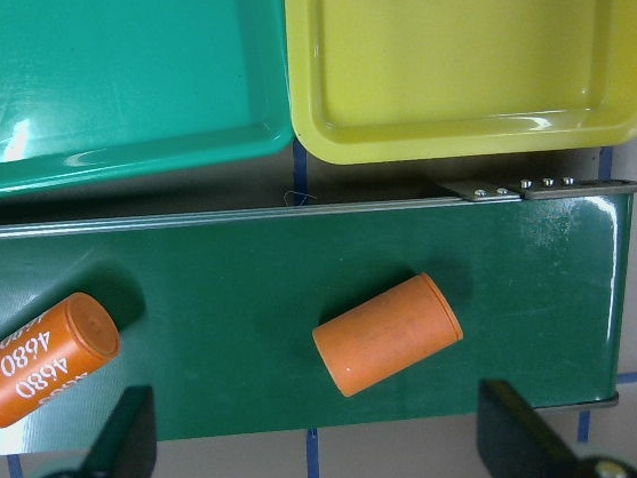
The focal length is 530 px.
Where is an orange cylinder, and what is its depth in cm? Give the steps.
Position in the image: (71, 340)
Endpoints: (18, 331), (59, 392)
Apparent span = sqrt((59 - 18)^2 + (392 - 331)^2) = 73 px
Real span ≈ 4.4 cm
Distance = focal length * real span / apparent span = 530 * 4.4 / 73 = 31.9 cm
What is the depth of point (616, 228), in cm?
34.6
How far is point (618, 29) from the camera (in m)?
0.38
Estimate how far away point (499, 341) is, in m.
0.36
